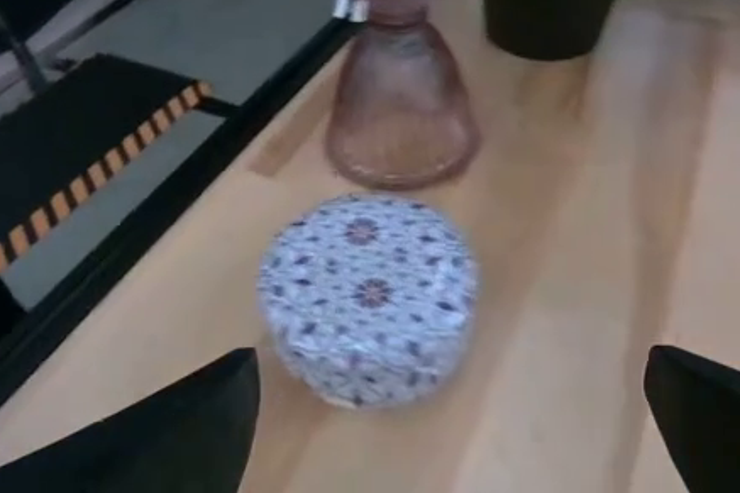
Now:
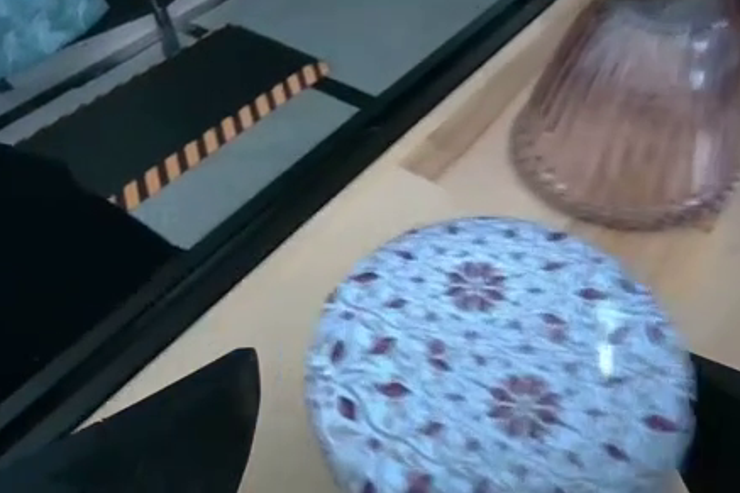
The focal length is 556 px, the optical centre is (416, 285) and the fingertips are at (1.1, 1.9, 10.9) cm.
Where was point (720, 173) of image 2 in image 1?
[463, 145]
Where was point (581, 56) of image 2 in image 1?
[355, 80]
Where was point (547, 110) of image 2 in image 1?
[343, 119]
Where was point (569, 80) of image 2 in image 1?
[352, 98]
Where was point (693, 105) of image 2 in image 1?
[430, 104]
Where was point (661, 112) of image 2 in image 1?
[412, 111]
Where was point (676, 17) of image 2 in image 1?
[405, 51]
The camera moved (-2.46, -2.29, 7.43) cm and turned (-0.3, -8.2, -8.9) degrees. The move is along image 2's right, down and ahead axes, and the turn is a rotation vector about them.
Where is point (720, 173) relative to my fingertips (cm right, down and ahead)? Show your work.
Match in image 1: (463, 145)
Lens distortion: small
Corrected for the turn = (463, 145) rotated by (0.3, 8.2, 8.9) degrees = (567, 154)
Disparity in x = 567 - 720 = -153 px
Pixels from centre = 567 - 416 = 151 px
Depth = (focal length * move right - pixels from centre * move ahead) / disparity = (556 * (-2.46) - 151 * 7.43) / (-153) = (-1367.76 - 1121.93) / (-153) = -2489.69 / (-153) = 16.3 cm
Right of the camera = (x - centre x) * depth / focal length = (720 - 416) * 16.3 / 556 = 8.9 cm
Down from the camera = (y - centre y) * depth / focal length = (173 - 285) * 16.3 / 556 = -3.3 cm
Offset = (right, down, depth) - fingertips = (8.9, -3.3, 16.3) - (1.1, 1.9, 10.9) = (7.8, -5.2, 5.4) cm
Between the fingers? no
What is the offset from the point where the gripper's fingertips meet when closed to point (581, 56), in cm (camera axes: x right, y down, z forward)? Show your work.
Match in image 1: (355, 80)
Lens distortion: small
Corrected for the turn = (355, 80) rotated by (0.3, 8.2, 8.9) degrees = (467, 76)
Disparity in x = 467 - 581 = -114 px
Pixels from centre = 467 - 416 = 51 px
Depth = (focal length * move right - pixels from centre * move ahead) / disparity = (556 * (-2.46) - 51 * 7.43) / (-114) = (-1367.76 - 378.93) / (-114) = -1746.69 / (-114) = 15.3 cm
Right of the camera = (x - centre x) * depth / focal length = (581 - 416) * 15.3 / 556 = 4.5 cm
Down from the camera = (y - centre y) * depth / focal length = (56 - 285) * 15.3 / 556 = -6.3 cm
Offset = (right, down, depth) - fingertips = (4.5, -6.3, 15.3) - (1.1, 1.9, 10.9) = (3.4, -8.2, 4.4) cm
Between the fingers? no
